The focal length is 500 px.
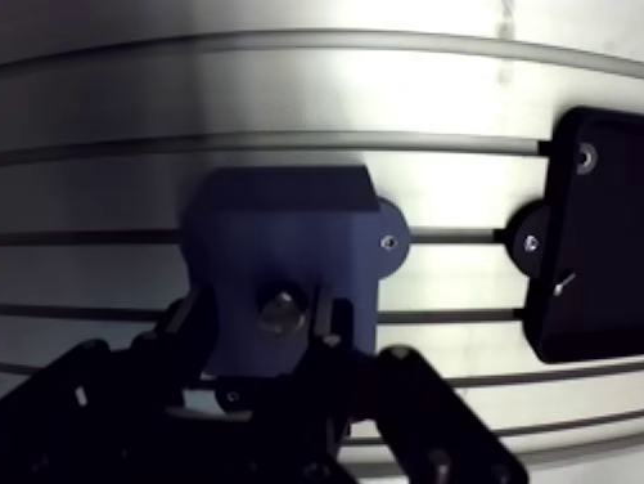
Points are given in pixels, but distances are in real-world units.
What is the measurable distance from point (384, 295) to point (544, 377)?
13.1 centimetres

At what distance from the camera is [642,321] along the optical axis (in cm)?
27.5

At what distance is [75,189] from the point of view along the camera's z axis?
247 mm

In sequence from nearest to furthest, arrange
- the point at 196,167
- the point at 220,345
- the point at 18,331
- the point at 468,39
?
the point at 220,345 < the point at 468,39 < the point at 196,167 < the point at 18,331

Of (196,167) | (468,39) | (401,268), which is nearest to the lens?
(468,39)

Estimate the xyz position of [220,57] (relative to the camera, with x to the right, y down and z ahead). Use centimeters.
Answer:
(-4.9, -8.8, 22.2)

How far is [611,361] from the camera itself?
0.29m

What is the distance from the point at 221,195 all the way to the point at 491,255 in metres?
0.15

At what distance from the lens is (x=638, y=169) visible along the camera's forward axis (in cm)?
23.5

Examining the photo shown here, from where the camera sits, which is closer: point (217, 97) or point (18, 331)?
point (217, 97)

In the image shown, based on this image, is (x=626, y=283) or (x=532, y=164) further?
(x=626, y=283)

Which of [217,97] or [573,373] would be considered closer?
[217,97]

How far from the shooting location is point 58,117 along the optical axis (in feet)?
0.76

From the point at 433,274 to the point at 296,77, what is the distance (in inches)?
5.00

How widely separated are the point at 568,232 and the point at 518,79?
0.297 feet

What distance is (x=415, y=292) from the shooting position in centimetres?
26.8

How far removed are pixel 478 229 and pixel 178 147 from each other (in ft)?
0.55

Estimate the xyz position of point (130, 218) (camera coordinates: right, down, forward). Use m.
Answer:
(-0.104, -0.013, 0.253)

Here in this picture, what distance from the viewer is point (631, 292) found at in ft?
0.87

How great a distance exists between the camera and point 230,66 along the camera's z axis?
223mm

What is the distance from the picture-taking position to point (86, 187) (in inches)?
9.72

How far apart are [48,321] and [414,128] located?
0.824 feet

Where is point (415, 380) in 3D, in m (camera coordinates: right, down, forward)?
(0.022, 0.033, 0.113)
